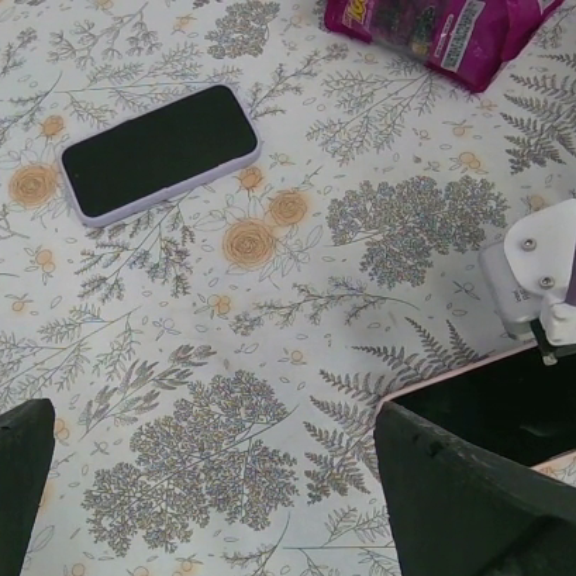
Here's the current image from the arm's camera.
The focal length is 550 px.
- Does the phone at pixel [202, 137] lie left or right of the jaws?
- For the phone at pixel [202, 137], it's left.
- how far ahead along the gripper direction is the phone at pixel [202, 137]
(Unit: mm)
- Roughly 316 mm.
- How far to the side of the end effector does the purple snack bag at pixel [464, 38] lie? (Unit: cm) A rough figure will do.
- Should be 18 cm to the right.
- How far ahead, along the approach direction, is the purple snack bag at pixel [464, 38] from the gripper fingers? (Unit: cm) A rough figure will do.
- That'd be 34 cm.
